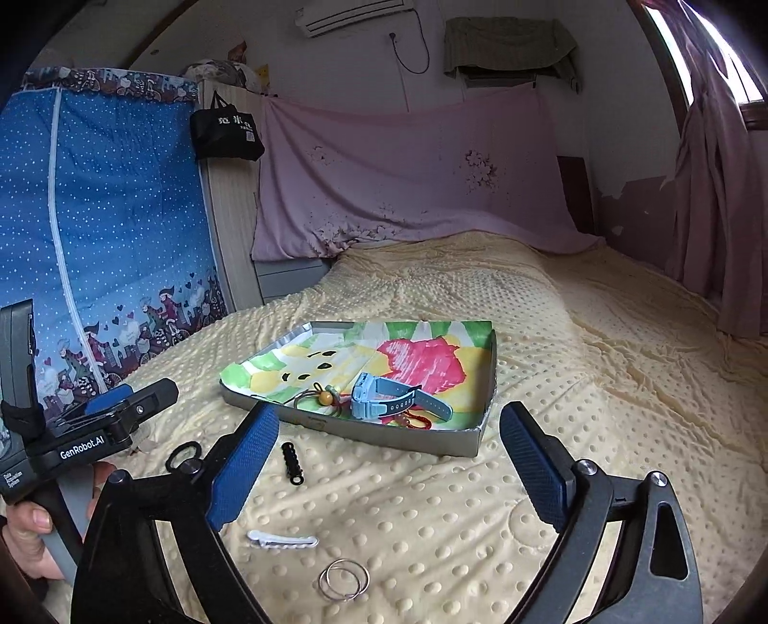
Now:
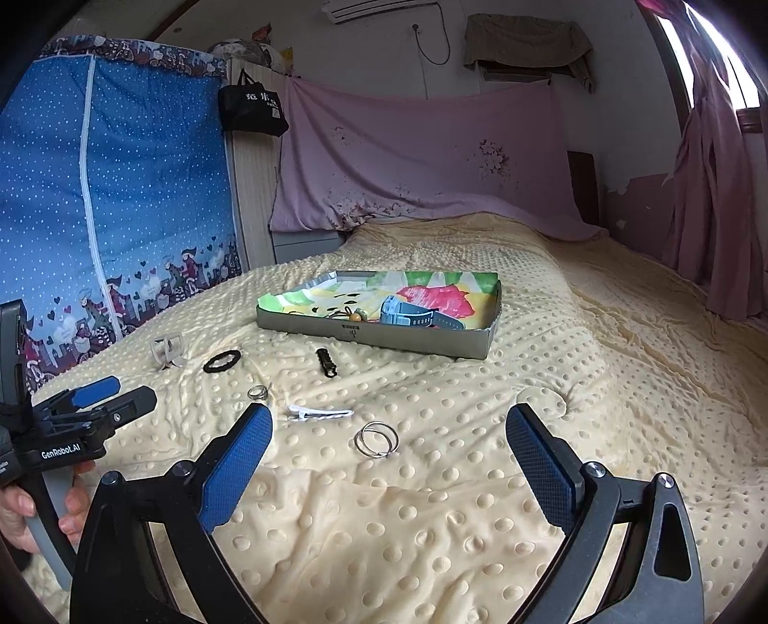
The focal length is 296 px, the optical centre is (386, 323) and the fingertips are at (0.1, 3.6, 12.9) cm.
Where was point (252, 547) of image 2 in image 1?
out of view
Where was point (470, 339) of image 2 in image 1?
[458, 437]
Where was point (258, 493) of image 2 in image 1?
out of view
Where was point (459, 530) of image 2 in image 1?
out of view
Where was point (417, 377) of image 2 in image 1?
[394, 487]
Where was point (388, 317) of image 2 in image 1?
[359, 405]
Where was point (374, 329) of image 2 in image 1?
[344, 425]
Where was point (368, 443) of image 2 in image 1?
[333, 584]
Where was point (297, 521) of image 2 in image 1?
out of view
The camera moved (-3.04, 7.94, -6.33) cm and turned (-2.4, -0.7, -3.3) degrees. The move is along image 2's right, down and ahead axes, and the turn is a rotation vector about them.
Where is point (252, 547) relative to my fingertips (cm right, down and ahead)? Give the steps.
Match in image 1: out of view, so can't triangulate
Depth ≈ 11.7 cm
Right of the camera ≈ -7.5 cm
Down from the camera ≈ 12.5 cm
Offset = (right, down, depth) - fingertips = (-7.5, 12.5, 11.7) - (0.1, 3.6, 12.9) = (-7.6, 8.9, -1.2) cm
Would the fingertips close on that exact spot? no
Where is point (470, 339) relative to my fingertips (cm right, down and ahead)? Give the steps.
Match in image 1: (458, 437)
Lens distortion: too large to triangulate
Depth ≈ 31.1 cm
Right of the camera ≈ 9.1 cm
Down from the camera ≈ 1.6 cm
Offset = (right, down, depth) - fingertips = (9.1, 1.6, 31.1) - (0.1, 3.6, 12.9) = (9.0, -2.0, 18.2) cm
Would the fingertips close on that exact spot? no
